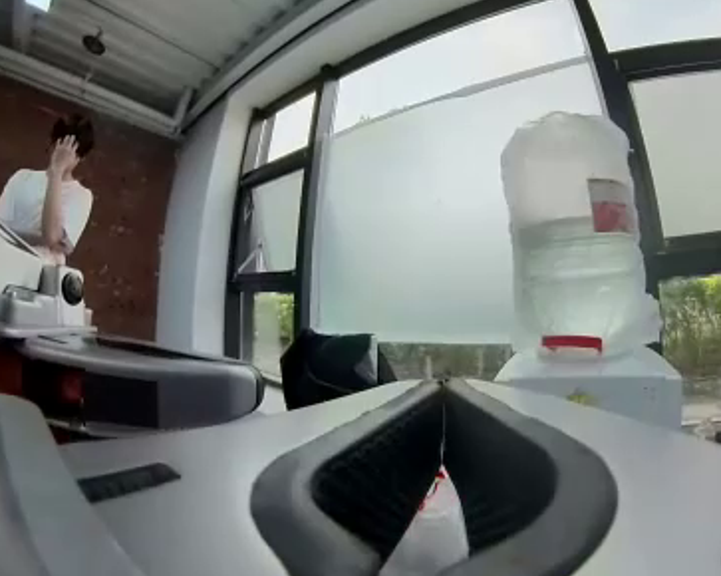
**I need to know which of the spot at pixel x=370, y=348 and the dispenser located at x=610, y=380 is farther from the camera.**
The spot at pixel x=370, y=348.

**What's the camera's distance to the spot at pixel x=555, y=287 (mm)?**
444mm.

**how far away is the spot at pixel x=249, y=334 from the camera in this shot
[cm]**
243.7cm.

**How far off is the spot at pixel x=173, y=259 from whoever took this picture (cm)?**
263.3cm.

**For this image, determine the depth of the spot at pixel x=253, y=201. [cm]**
245.8cm.

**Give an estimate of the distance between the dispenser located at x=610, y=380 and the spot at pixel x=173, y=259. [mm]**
3076mm.

